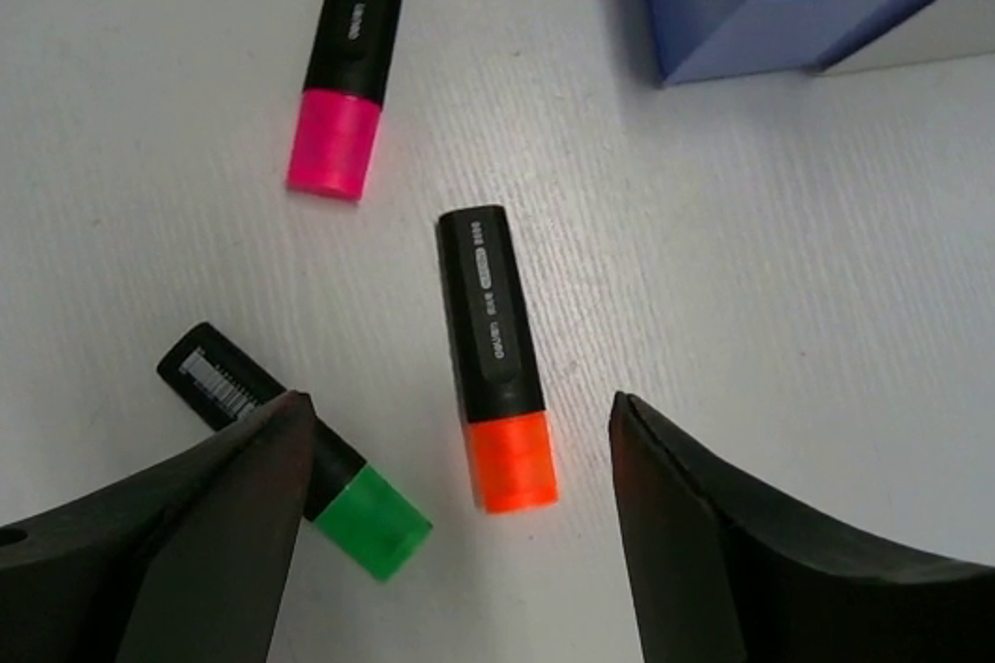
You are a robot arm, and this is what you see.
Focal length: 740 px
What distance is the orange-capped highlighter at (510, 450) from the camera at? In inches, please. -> approx. 9.8 inches
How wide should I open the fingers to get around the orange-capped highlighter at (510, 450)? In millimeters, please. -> approx. 27 millimeters
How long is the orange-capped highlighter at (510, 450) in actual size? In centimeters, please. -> approx. 10.4 centimeters
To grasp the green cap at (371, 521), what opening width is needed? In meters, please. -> approx. 0.031 meters
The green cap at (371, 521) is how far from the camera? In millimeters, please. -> approx. 243 millimeters
